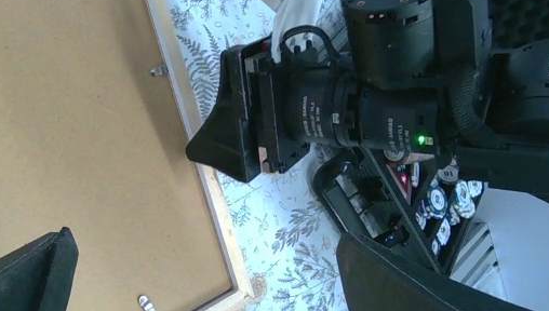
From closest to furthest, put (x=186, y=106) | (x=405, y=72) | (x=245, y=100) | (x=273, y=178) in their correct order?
1. (x=405, y=72)
2. (x=245, y=100)
3. (x=186, y=106)
4. (x=273, y=178)

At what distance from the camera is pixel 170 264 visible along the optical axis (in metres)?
0.394

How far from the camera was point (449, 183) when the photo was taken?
663 millimetres

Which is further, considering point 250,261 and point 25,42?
point 250,261

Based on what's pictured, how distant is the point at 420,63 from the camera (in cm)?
26.4

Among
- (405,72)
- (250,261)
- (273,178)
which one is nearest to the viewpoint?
(405,72)

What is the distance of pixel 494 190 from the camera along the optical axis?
83.6 cm

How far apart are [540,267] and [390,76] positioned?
71.1cm

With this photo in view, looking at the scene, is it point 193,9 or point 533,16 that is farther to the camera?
point 533,16

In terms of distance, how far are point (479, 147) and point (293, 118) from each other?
119mm

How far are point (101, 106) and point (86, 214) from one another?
0.091 m

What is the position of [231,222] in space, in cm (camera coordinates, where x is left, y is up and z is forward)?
(4.2, -6.6, 44.8)

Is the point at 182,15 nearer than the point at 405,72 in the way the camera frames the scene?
No

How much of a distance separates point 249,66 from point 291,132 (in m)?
0.057

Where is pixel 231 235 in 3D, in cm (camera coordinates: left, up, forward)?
(4.2, -7.8, 44.5)

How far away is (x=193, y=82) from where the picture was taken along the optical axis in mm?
447

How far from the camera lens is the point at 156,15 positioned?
0.426 m

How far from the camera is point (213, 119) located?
365 mm

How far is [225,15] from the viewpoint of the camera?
490 millimetres

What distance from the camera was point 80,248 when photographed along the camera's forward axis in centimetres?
34.2

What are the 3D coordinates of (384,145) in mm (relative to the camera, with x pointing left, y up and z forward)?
(-69, 6, 310)

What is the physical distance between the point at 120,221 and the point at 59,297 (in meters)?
0.251

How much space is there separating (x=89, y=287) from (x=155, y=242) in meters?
0.069
